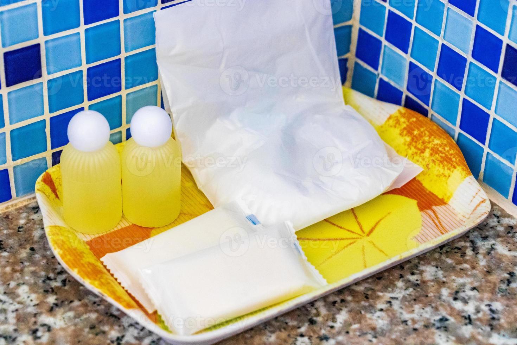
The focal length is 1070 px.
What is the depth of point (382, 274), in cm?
56.5
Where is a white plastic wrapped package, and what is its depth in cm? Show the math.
Location: (230, 279)
Edges: (152, 299), (304, 257)
Size in the image = sqrt((304 - 152)**2 + (299 - 257)**2) = 158 px
Physical size ~ 7.8 cm
Distance from the camera = focal length * physical size / size in the image = 1070 * 7.8 / 158 = 52.8 cm
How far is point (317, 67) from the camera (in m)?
0.647
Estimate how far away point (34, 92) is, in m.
0.578
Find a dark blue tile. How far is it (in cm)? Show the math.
Location: (487, 48)
Edges: (478, 25), (496, 72)
Size in the image = sqrt((496 - 478)**2 + (72 - 25)**2) = 50 px
Physical size ~ 2.8 cm
Distance from the camera = focal length * physical size / size in the image = 1070 * 2.8 / 50 = 59.9 cm
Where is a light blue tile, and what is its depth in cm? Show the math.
Location: (480, 85)
Edges: (472, 62), (488, 109)
Size in the image = sqrt((488 - 472)**2 + (109 - 62)**2) = 50 px
Physical size ~ 2.8 cm
Distance from the camera = focal length * physical size / size in the image = 1070 * 2.8 / 50 = 59.9 cm
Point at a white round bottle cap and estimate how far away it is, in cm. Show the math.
Location: (88, 131)
Edges: (68, 134), (109, 127)
Size in the image = sqrt((109 - 68)**2 + (134 - 127)**2) = 42 px
Physical size ~ 2.1 cm
Distance from the camera = focal length * physical size / size in the image = 1070 * 2.1 / 42 = 53.5 cm
